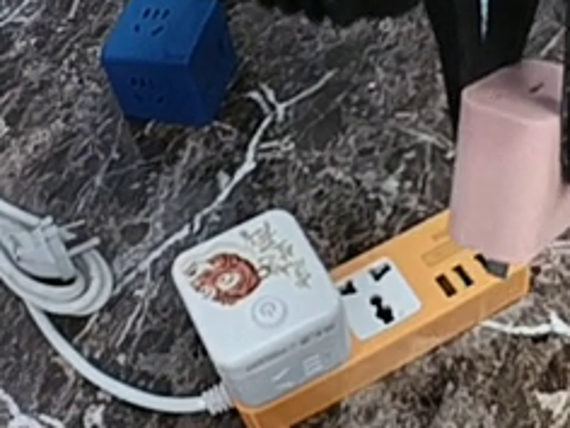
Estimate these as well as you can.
**The orange power strip near (411, 298) stays where it is. Does the pink plug near (508, 168) need to be moved left or right to reach it?**
Left.

**If a person carried the orange power strip near (411, 298) to the pink plug near (508, 168), would they be moving it farther from the camera or closer to the camera?**
Closer.

**Would the gripper, opening to 1.5 centimetres, be too small for the pink plug near (508, 168)? (yes/no)**
Yes.

**Within the camera frame, is the orange power strip near (411, 298) situated up or down from the pink plug near (508, 168)?**
Down.

